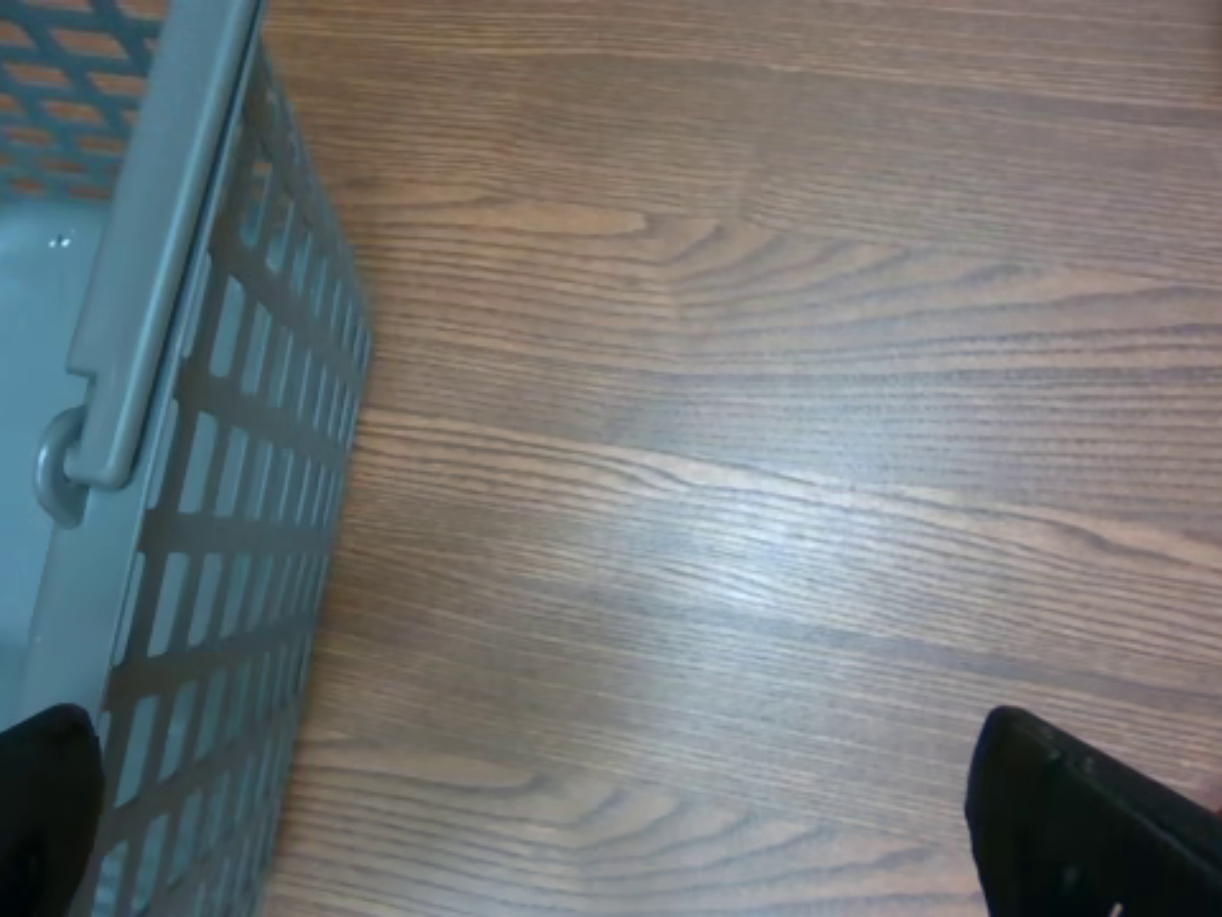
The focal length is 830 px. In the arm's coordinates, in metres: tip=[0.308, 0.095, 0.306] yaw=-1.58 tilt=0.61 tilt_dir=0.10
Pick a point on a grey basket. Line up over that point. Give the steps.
Grey basket: pixel (6, 459)
Where the gripper would land: (565, 627)
Error right in the picture ≈ -0.295 m
Error up in the picture ≈ 0.082 m
Picture right, in the arm's axes = (cos(yaw), sin(yaw)) = (cos(-1.58), sin(-1.58)) = (-0.009, -1.000)
Picture up, in the arm's axes = (-sin(yaw), cos(yaw)) = (1.000, -0.009)
Move = error right · picture right + error up · picture up = -0.295 · (-0.009, -1.000) + 0.082 · (1.000, -0.009) = (0.085, 0.294) m
New position = tip + move = (0.308, 0.095) + (0.085, 0.294) = (0.393, 0.389) m
Length of the move = √(0.085² + 0.294²) = 0.306 m
Lined up before moving (within 0.02 m)? 0.306 ≥ 0.02, so no
